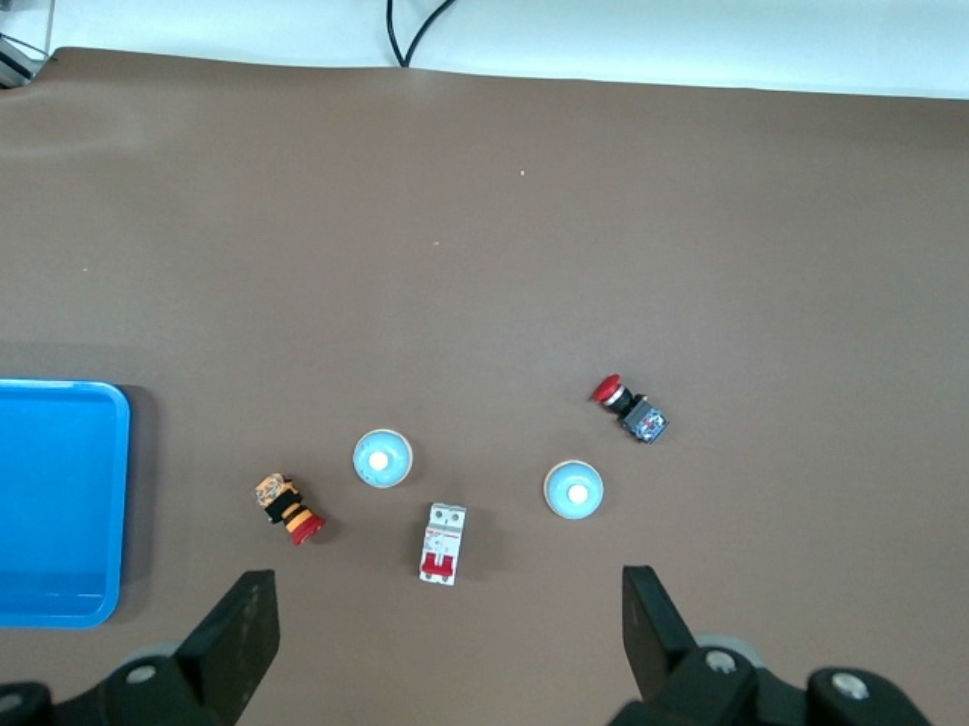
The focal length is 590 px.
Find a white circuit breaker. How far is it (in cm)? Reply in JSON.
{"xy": [445, 528], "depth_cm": 59.8}
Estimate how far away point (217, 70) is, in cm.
68.1
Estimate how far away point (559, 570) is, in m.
0.644
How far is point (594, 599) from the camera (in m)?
0.642
